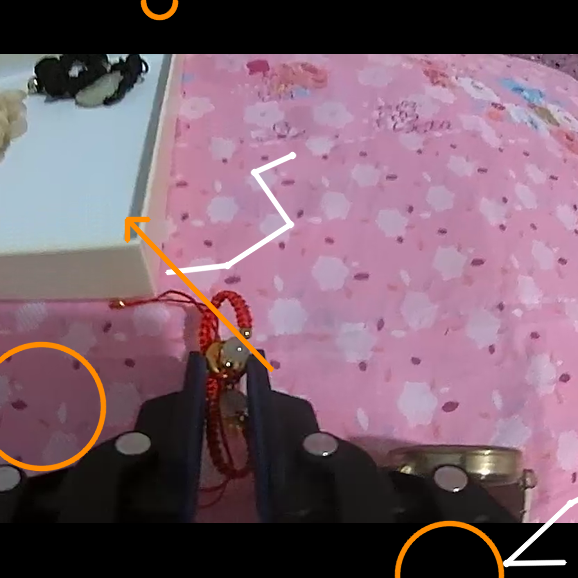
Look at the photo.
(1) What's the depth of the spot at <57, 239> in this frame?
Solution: 178 mm
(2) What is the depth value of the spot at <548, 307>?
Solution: 164 mm
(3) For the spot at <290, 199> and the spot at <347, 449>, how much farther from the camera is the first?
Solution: 116 mm
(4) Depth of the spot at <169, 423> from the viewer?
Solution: 89 mm
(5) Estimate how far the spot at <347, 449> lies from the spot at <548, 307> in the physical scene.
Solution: 132 mm
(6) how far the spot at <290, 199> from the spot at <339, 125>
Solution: 68 mm
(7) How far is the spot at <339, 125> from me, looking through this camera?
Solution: 234 mm
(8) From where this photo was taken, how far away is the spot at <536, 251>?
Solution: 182 mm
